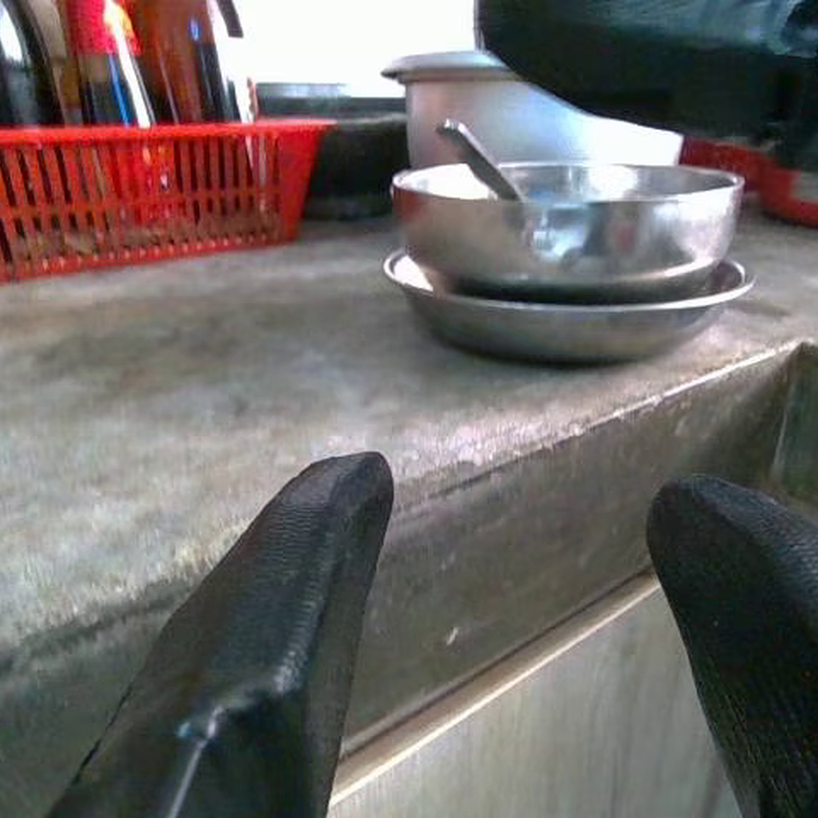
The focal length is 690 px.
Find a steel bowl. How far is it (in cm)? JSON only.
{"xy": [597, 234], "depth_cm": 24.4}
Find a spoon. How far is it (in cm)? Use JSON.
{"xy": [471, 152], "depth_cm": 26.4}
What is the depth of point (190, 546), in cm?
16.7
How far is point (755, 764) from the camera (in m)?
0.071
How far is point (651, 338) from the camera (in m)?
0.268
